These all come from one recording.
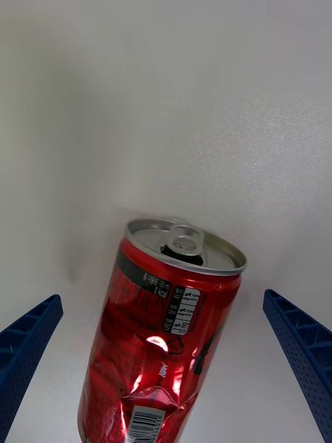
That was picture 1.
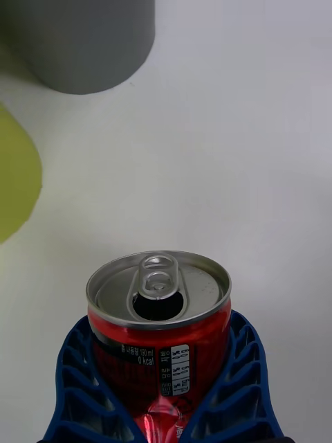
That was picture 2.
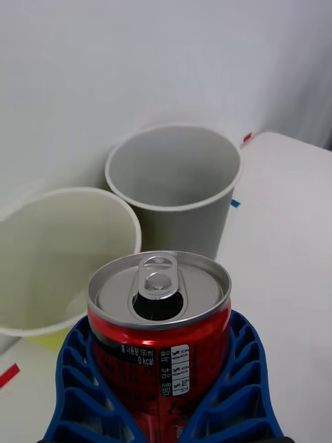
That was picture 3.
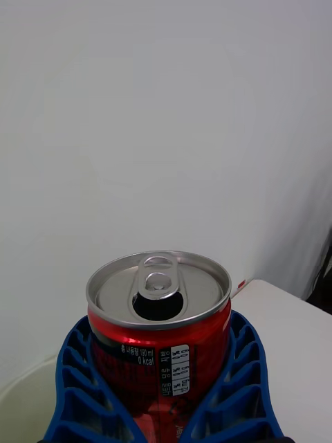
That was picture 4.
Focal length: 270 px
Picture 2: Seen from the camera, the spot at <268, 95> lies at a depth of 30 cm.
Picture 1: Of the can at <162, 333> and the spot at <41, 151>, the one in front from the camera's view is the can at <162, 333>.
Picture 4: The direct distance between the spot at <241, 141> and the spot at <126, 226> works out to 30 cm.
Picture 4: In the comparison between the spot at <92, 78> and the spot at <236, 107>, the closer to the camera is the spot at <92, 78>.
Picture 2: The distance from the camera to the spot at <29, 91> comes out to 31 cm.
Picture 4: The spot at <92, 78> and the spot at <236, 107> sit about 29 cm from each other.
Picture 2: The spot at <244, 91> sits 30 cm from the camera.
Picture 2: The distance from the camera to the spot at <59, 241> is 28 cm.
